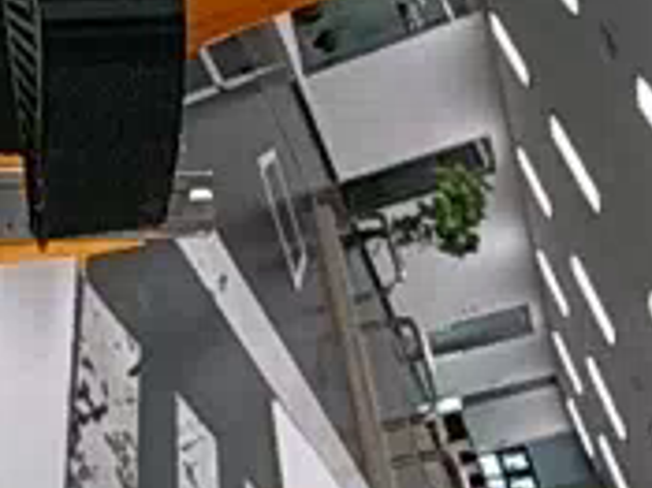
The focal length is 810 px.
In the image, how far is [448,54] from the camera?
871.7 cm

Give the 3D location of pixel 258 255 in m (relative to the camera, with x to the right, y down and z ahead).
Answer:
(-0.470, 0.072, 5.487)

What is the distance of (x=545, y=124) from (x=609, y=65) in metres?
2.013

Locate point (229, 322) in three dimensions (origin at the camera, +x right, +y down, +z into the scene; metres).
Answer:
(-0.516, 0.405, 4.224)

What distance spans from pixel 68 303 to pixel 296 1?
345 millimetres

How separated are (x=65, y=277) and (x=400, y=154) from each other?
869.7 centimetres

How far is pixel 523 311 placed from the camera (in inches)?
436.50

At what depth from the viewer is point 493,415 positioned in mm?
12240

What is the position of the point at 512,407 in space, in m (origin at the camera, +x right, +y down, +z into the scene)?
(2.509, 2.282, 12.180)

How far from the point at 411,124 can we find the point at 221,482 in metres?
6.392

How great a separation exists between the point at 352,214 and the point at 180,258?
6.140 meters

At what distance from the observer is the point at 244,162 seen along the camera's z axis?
236.91 inches

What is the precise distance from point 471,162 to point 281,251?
11.874 ft

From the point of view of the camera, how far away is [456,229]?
29.845 feet

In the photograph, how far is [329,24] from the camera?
328.96 inches

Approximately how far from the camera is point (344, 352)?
7817 mm

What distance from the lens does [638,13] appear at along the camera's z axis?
567.5cm

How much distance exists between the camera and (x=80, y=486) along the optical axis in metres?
2.156
